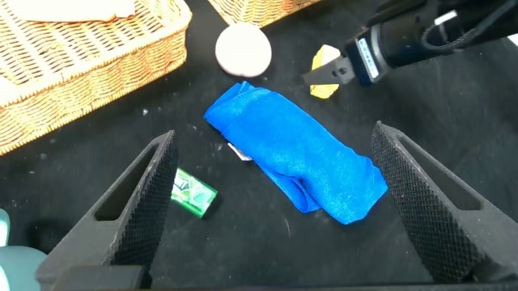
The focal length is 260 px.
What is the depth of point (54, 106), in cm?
23.8
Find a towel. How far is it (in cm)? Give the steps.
Position in the image: (295, 158)
Endpoints: (217, 99), (369, 210)
Size in pixels = sqrt((369 - 217)^2 + (210 - 99)^2) = 188 px
Real size ≈ 19.8 cm
Distance from the camera = focal length * real size / size in pixels = 260 * 19.8 / 188 = 27.4 cm
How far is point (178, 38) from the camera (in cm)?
28.6
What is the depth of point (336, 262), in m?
0.282
